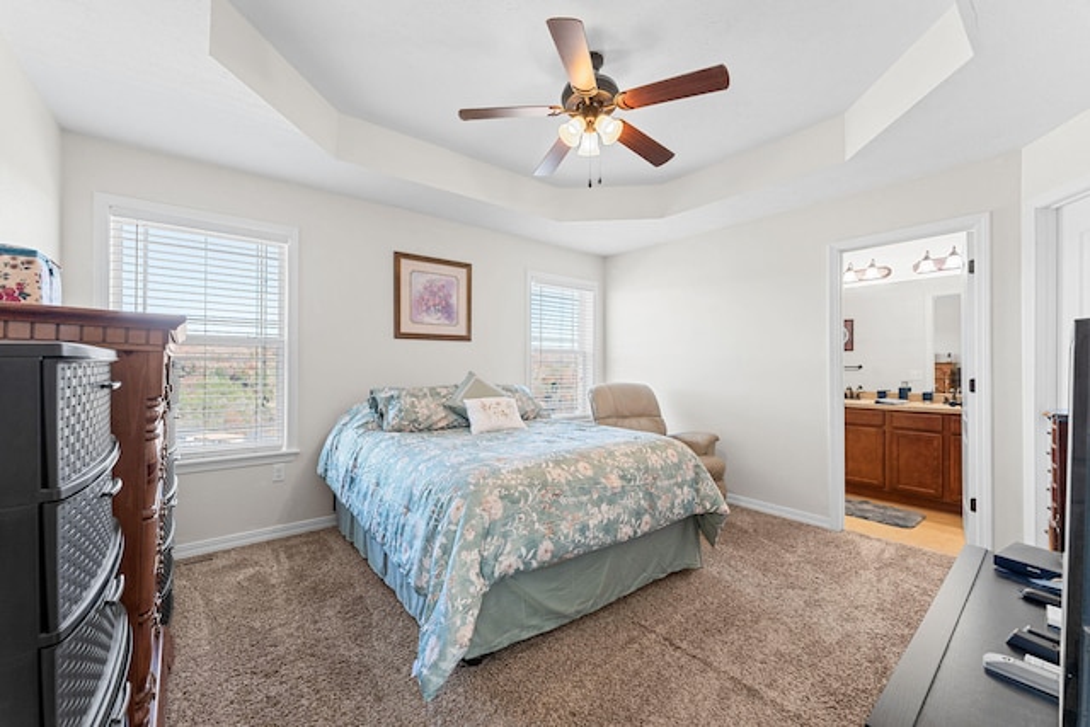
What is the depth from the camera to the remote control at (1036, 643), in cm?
93.8
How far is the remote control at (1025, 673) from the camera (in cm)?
85.3
